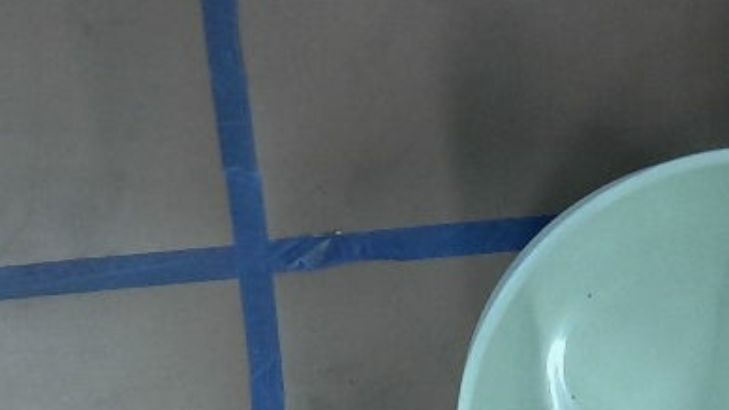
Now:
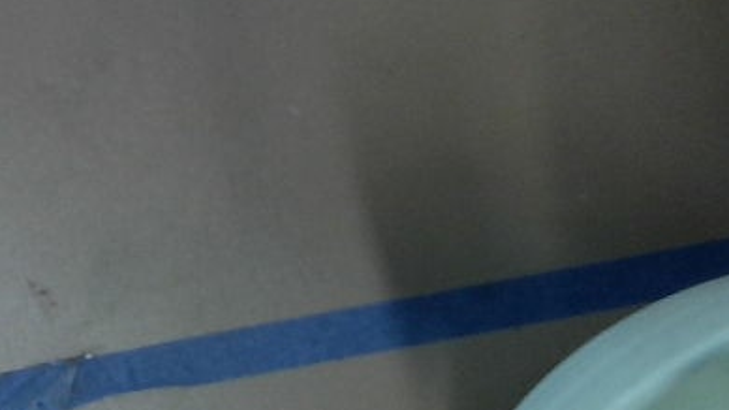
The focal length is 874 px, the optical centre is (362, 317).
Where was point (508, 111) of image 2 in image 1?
[627, 101]
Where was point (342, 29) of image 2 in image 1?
[534, 39]
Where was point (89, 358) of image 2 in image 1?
[338, 234]
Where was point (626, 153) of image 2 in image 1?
[697, 135]
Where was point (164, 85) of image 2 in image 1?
[420, 62]
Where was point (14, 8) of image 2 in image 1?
[338, 5]
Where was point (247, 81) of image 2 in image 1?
[470, 65]
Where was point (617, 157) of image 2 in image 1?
[691, 137]
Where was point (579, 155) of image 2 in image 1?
[668, 133]
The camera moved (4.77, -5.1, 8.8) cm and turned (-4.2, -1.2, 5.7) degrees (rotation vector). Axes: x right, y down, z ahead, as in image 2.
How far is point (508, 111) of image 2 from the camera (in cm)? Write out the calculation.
In image 1: (627, 101)
Lens distortion: small
Corrected for the turn = (627, 101) rotated by (4.2, 1.2, -5.7) degrees = (627, 3)
Disparity in x = 627 - 508 = 119 px
Pixels from centre = 627 - 362 = 265 px
Depth = (focal length * move right - pixels from centre * move ahead) / disparity = (874 * 4.77 - 265 * 8.8) / 119 = (4168.98 - 2332) / 119 = 1836.98 / 119 = 15.4 cm
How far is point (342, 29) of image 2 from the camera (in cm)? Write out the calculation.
In image 1: (534, 39)
Lens distortion: small
Corrected for the turn = (534, 39) rotated by (4.2, 1.2, -5.7) degrees = (525, -52)
Disparity in x = 525 - 342 = 183 px
Pixels from centre = 525 - 362 = 163 px
Depth = (focal length * move right - pixels from centre * move ahead) / disparity = (874 * 4.77 - 163 * 8.8) / 183 = (4168.98 - 1434.4) / 183 = 2734.58 / 183 = 14.9 cm
